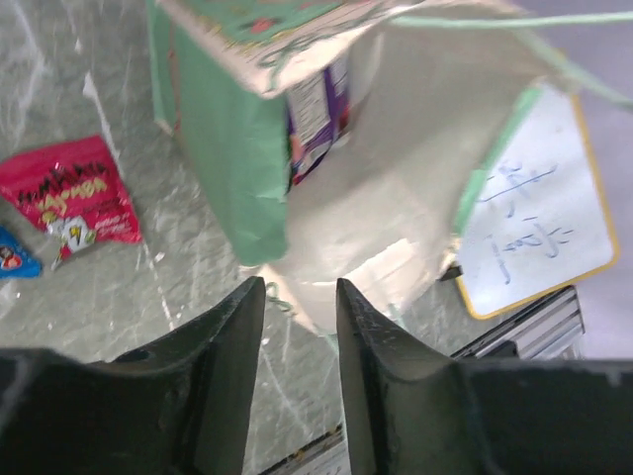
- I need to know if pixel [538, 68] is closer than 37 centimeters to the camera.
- Yes
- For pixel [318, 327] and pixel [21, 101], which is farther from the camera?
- Pixel [21, 101]
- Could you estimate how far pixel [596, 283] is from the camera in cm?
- 67 centimeters
